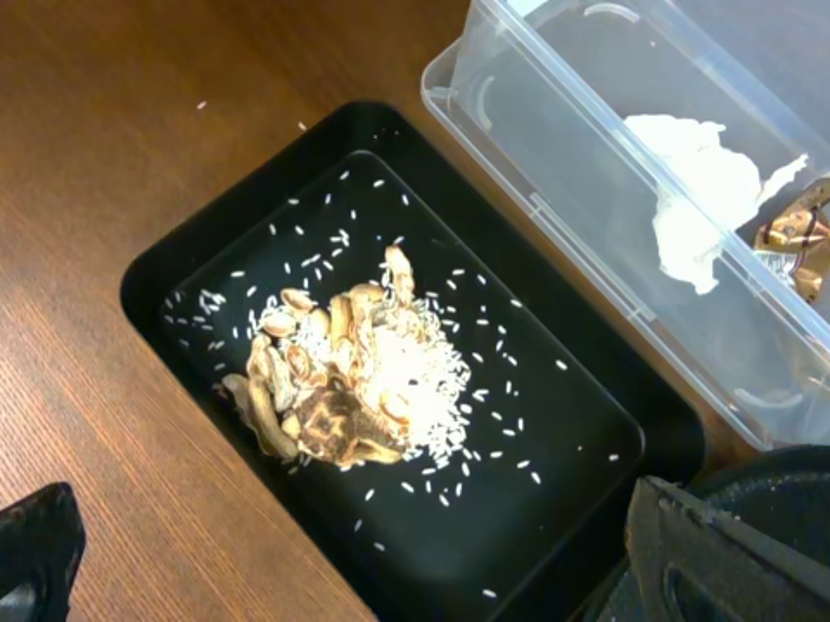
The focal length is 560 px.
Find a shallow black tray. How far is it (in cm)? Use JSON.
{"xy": [524, 536], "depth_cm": 30.5}
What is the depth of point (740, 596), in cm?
6.9
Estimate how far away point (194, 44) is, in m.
0.37
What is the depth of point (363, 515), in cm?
30.2
